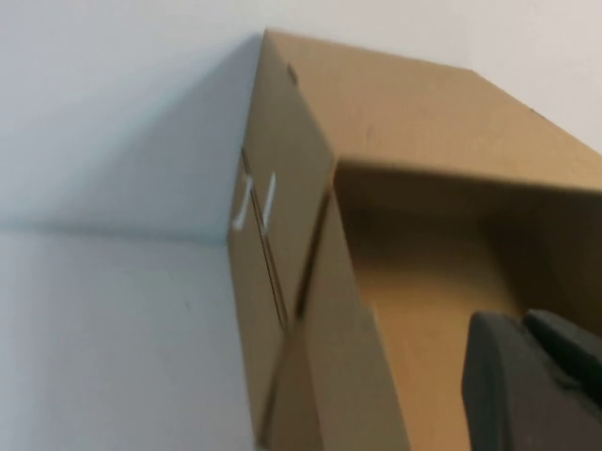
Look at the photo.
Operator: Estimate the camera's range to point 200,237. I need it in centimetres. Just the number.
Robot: 80.3
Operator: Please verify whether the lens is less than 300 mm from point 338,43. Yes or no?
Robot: no
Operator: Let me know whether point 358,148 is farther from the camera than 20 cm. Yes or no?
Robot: yes
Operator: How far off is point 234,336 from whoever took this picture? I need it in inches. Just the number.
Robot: 25.6
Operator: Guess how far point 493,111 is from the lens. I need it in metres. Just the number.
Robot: 0.587
